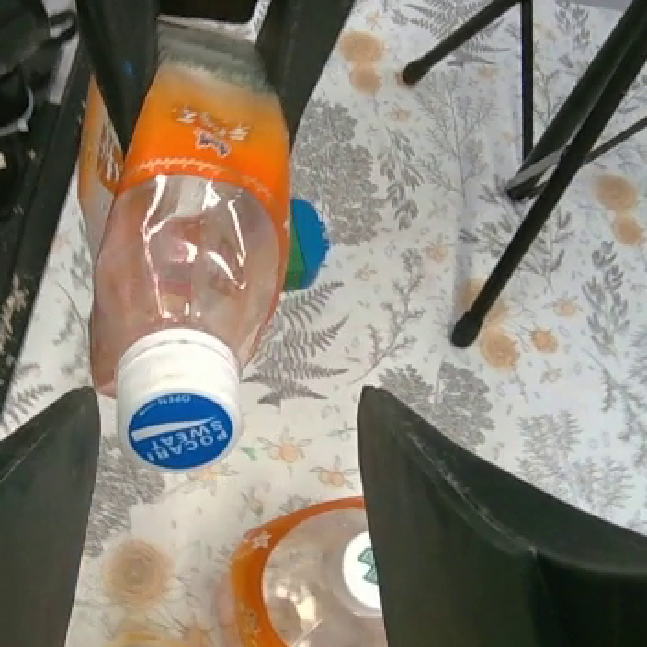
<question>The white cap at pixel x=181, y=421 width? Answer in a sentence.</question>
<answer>It measures about 2.8 cm.</answer>
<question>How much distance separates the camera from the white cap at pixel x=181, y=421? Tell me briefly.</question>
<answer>Depth: 16.6 cm.</answer>
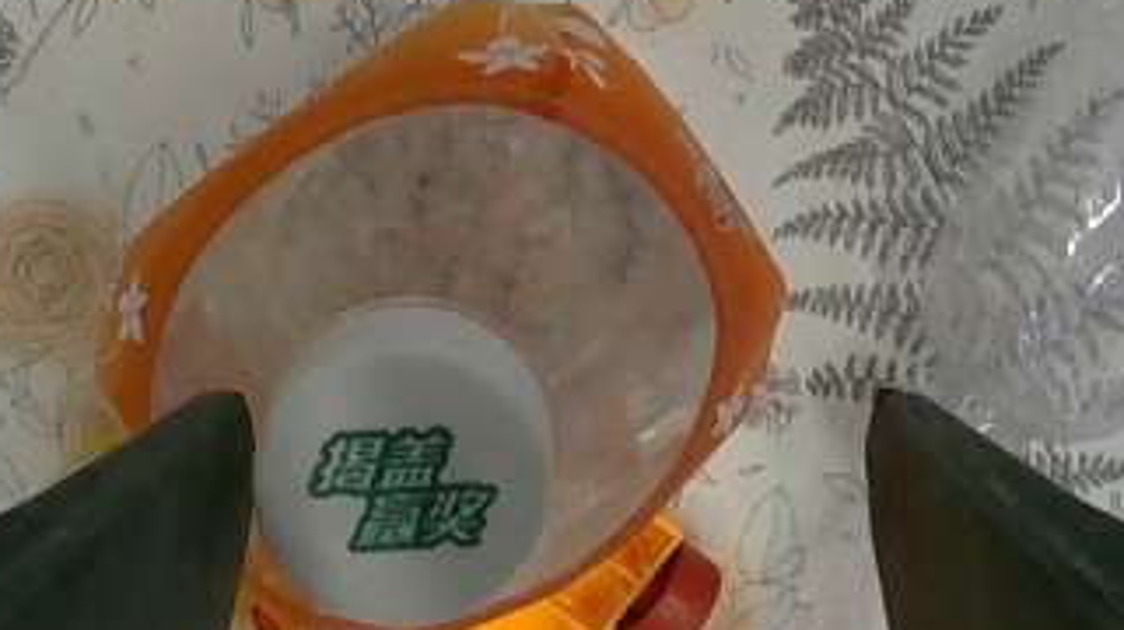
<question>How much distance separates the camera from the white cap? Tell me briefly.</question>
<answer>Depth: 13.3 cm.</answer>
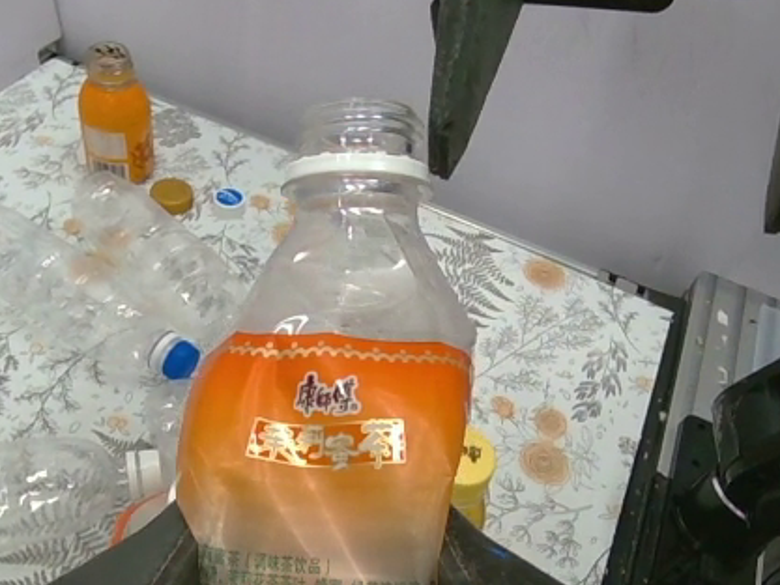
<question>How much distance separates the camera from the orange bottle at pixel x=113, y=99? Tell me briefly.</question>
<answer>Depth: 62.5 cm.</answer>
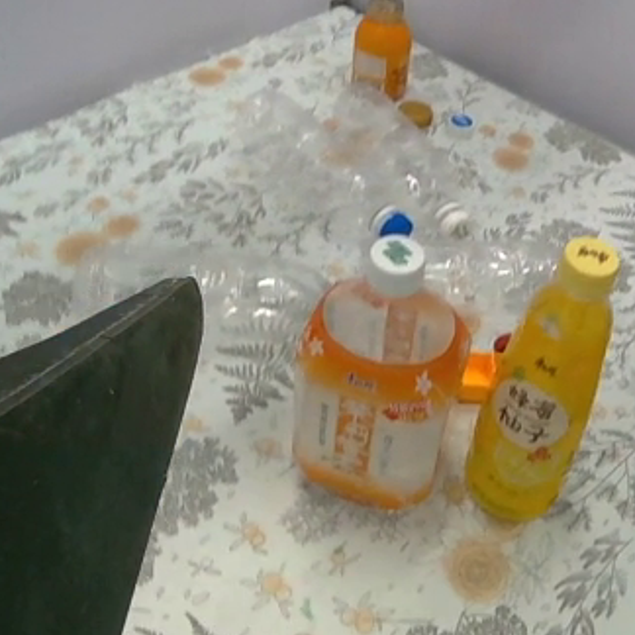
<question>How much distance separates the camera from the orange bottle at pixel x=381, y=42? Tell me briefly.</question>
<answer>Depth: 82.7 cm.</answer>
